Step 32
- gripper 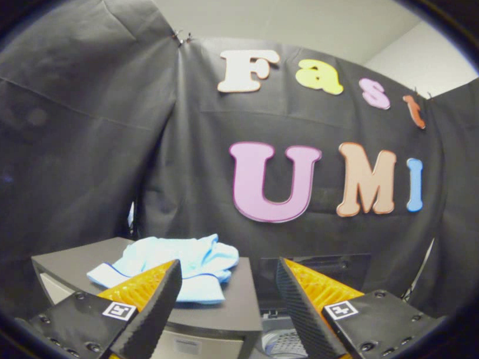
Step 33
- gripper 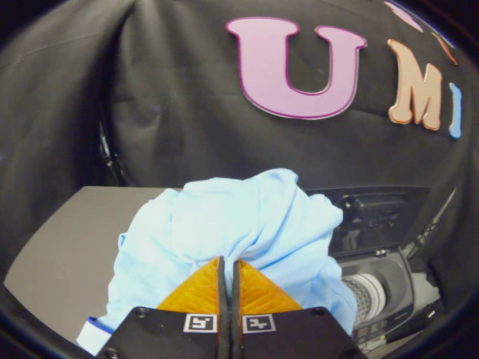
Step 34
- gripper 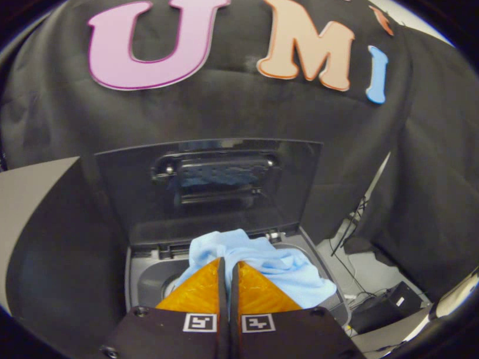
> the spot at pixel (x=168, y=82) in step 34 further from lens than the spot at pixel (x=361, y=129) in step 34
Nope
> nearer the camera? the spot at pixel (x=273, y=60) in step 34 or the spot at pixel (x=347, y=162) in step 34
The spot at pixel (x=273, y=60) in step 34
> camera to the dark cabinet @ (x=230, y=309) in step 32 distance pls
About 19.3 cm
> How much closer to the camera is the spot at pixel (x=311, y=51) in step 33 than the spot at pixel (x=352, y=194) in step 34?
30.0 cm
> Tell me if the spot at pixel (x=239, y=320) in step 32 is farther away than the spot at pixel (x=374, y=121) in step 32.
Nope
